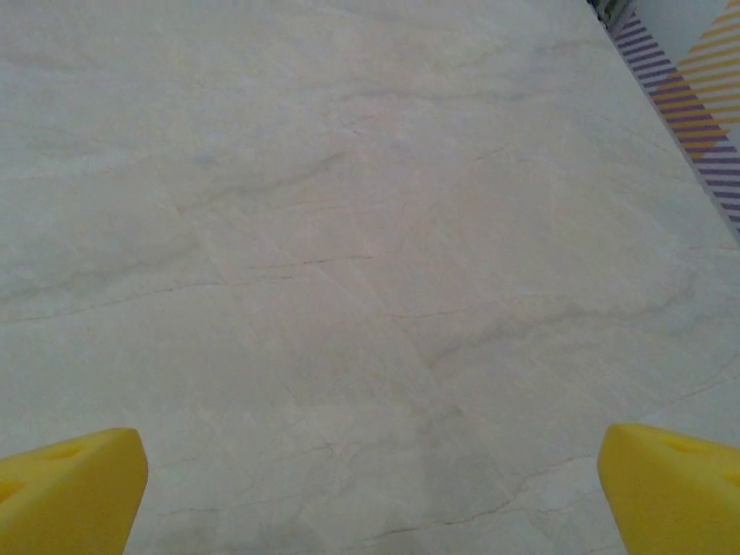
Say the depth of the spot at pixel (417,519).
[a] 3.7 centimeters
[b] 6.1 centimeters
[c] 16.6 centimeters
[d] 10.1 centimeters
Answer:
c
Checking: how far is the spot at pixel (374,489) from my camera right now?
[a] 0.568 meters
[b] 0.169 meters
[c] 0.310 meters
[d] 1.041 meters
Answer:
b
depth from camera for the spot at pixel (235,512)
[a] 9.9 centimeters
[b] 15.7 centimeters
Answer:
b
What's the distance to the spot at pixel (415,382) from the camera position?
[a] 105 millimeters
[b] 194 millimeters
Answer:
b
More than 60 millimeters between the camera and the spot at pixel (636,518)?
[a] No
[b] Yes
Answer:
b
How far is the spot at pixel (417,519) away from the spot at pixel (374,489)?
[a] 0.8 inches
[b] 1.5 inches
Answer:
a
